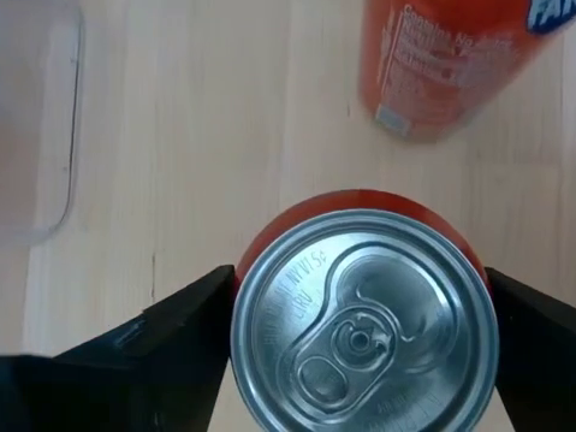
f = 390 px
Prompt: Which one's nearer, the red can at (361, 323) or the point at (153, 242)?
Response: red can at (361, 323)

Prompt: Any idea how far the red can at (361, 323) is from the point at (547, 175)? In inches, please.
Response: 6.3

Prompt: Determine whether the point at (386, 364) or the point at (481, 86) is closer to the camera.
Response: point at (386, 364)

Prompt: Please tell me the depth of the point at (304, 284) as seen from the camera. In inches, please.
Response: 3.4

Prompt: closer to camera: the point at (419, 255) or the point at (547, 175)?
Response: point at (419, 255)

Prompt: Determine the distance from the point at (419, 255) to the point at (547, 24). In inches, please.
Response: 2.5

Prompt: how far the point at (304, 284) from the point at (386, 364)
In inches, please.
Response: 1.0

Prompt: what depth is the point at (547, 24) at
In inches, please.
Response: 3.5

